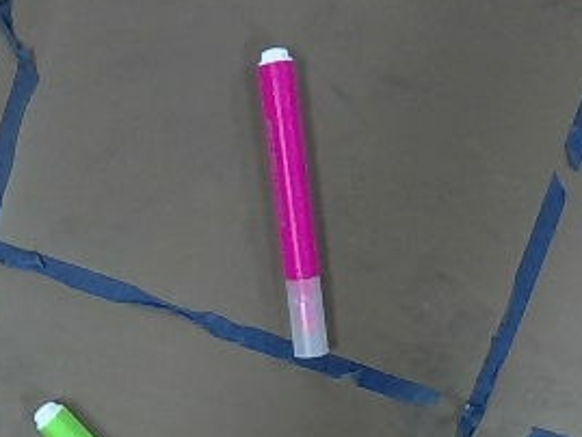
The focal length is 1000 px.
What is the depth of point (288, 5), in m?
0.432
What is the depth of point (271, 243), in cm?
44.7
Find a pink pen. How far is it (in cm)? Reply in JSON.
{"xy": [275, 68], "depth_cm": 42.5}
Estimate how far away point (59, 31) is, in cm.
42.8
